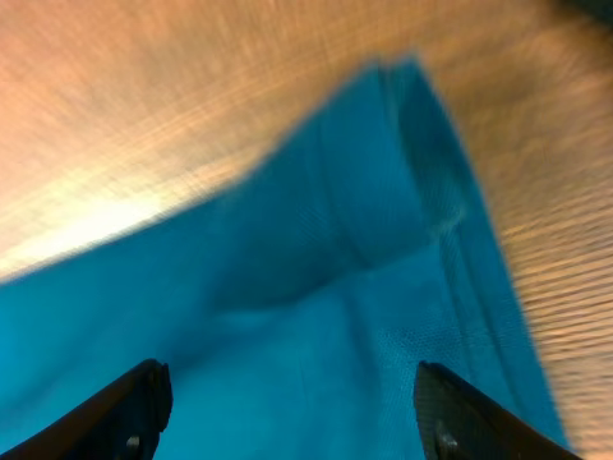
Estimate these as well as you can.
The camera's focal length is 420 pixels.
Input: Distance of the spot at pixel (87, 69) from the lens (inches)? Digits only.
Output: 6.8
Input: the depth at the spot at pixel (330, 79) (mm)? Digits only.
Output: 139
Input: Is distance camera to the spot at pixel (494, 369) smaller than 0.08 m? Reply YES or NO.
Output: NO
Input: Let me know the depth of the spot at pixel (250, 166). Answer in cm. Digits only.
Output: 15.0
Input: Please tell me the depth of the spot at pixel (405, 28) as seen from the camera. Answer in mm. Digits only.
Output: 130
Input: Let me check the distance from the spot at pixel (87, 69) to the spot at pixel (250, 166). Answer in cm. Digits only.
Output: 8.9
